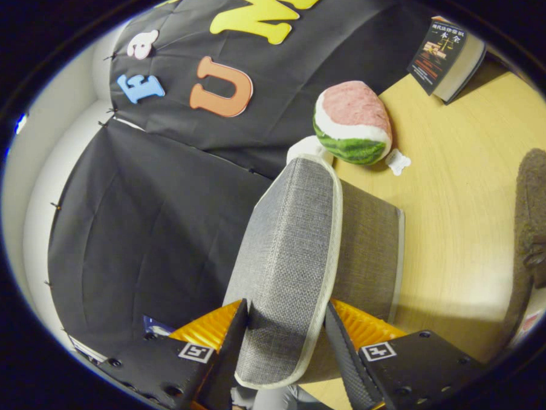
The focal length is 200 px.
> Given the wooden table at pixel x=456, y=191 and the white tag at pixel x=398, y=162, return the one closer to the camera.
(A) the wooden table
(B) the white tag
A
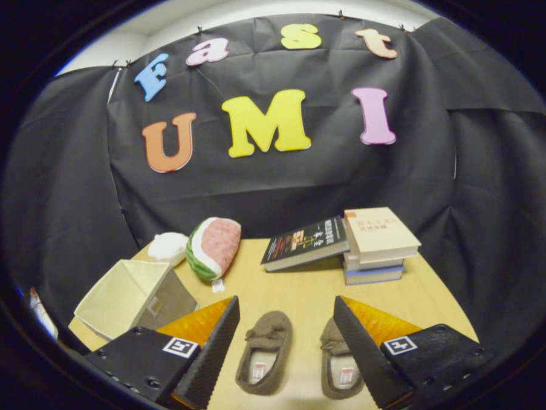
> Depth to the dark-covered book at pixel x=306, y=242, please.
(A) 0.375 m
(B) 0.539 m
B
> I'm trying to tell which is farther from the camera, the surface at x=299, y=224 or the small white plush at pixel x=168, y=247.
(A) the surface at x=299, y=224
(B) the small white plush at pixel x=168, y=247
A
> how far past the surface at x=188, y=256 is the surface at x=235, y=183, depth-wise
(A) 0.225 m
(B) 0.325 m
B
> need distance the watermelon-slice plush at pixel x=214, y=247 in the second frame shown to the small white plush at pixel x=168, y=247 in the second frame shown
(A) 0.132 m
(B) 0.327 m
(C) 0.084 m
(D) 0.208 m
D
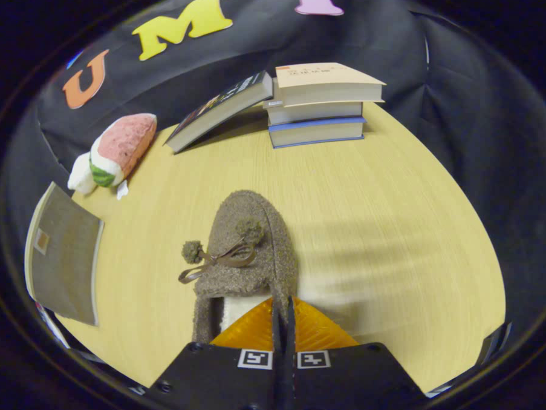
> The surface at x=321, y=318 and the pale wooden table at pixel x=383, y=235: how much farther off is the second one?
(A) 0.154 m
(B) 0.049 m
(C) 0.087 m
C
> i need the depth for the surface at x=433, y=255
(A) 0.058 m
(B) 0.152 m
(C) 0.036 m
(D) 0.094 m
B
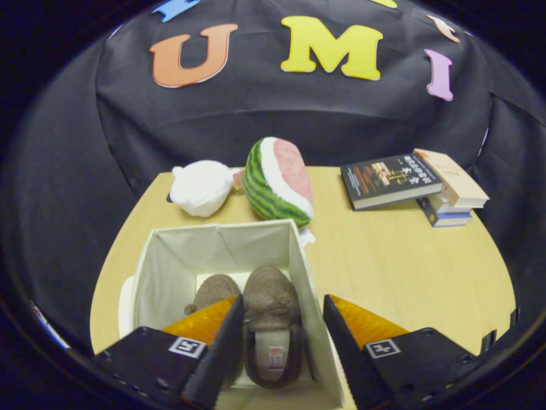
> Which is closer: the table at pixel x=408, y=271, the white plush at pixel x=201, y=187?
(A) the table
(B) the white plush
A
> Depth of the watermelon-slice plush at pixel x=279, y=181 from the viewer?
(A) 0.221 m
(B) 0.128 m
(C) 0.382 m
C
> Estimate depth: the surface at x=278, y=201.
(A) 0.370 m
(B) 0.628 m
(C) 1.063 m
A
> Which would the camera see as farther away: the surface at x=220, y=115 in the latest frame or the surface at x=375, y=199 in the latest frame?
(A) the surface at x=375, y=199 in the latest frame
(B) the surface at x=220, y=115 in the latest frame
B
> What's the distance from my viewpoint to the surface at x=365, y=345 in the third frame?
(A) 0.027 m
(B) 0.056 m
B
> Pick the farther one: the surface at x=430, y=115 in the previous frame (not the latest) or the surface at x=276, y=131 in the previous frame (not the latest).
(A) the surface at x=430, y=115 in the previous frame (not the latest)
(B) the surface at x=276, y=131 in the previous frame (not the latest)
A
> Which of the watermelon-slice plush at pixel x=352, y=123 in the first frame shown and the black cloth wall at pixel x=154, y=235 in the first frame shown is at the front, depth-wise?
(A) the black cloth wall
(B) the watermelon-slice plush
B
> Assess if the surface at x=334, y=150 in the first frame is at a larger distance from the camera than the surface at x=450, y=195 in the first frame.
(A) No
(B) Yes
B
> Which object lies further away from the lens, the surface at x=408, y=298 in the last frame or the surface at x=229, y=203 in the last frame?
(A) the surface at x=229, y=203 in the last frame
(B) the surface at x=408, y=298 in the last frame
A
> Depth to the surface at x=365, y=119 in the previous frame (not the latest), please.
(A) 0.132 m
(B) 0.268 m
B
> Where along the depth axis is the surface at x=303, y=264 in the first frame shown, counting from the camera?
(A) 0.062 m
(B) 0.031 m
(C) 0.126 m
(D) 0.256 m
C
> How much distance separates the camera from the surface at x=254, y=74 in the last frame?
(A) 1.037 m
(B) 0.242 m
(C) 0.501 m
C
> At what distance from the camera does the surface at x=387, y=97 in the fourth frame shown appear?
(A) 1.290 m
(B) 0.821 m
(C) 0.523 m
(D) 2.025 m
C
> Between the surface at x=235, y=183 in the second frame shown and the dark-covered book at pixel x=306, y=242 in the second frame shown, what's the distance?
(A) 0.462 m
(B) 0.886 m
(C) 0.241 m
A
